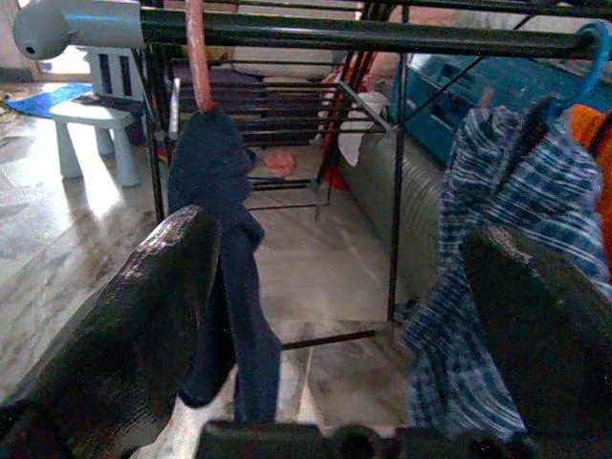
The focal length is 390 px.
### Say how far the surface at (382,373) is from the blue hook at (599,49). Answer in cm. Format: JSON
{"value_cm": 82.7}

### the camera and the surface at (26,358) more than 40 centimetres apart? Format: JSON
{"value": true}

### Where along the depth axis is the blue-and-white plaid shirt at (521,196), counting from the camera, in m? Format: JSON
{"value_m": 0.313}

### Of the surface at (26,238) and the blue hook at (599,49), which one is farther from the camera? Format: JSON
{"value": "surface at (26,238)"}

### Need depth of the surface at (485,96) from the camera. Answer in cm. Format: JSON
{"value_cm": 76.7}

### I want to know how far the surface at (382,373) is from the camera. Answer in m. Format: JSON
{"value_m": 0.942}

